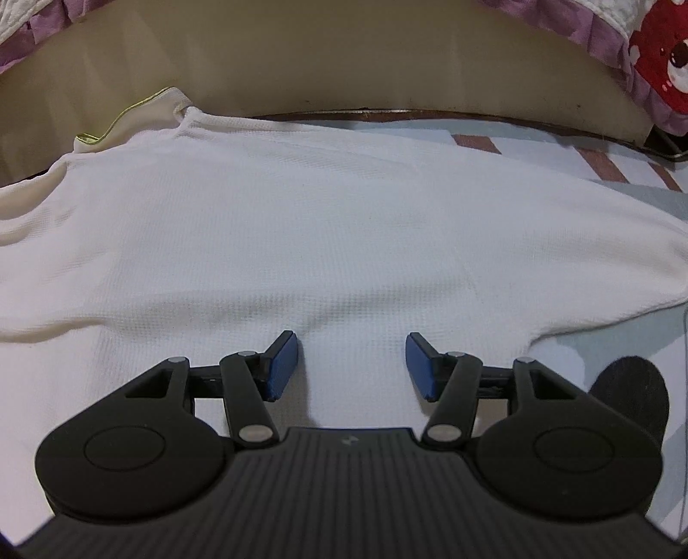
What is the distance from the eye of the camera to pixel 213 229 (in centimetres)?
20.1

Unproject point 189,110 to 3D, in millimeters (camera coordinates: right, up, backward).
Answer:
(-163, 169, -272)

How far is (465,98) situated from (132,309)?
348 millimetres

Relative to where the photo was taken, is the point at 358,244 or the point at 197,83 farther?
the point at 197,83

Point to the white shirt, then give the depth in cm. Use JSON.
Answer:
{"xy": [300, 224], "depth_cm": 20.6}

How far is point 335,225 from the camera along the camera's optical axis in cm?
20.6

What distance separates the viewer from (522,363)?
0.095 meters

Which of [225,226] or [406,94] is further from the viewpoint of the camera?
[406,94]

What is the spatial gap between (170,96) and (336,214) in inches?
9.15

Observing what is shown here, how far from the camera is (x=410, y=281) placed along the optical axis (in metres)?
0.181

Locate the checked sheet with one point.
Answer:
(623, 171)

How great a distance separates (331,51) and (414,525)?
1.049ft

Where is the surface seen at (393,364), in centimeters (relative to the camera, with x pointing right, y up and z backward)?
(2.3, -4.5, -15.6)

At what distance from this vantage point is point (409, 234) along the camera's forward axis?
20.4 cm

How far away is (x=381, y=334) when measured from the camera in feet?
0.541

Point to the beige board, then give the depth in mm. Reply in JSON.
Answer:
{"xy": [344, 64], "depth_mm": 256}

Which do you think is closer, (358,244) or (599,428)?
(599,428)

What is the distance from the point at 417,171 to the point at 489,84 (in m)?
0.149

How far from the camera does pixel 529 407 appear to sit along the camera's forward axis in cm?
6.5

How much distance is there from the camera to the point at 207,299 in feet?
0.542
